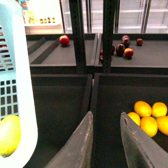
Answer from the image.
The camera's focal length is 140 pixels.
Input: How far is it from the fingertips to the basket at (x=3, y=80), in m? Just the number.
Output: 0.36
